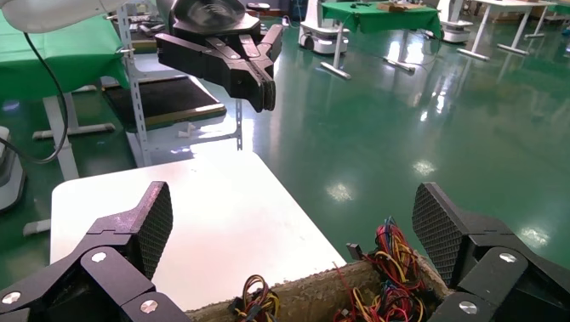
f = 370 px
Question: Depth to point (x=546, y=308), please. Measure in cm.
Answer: approximately 9.1 centimeters

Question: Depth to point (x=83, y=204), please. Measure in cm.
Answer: approximately 88.3 centimeters

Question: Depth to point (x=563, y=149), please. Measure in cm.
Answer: approximately 251.5 centimeters

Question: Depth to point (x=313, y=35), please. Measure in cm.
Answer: approximately 389.2 centimeters

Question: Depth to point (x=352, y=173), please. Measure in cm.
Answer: approximately 216.2 centimeters

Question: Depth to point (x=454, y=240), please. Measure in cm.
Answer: approximately 11.7 centimeters

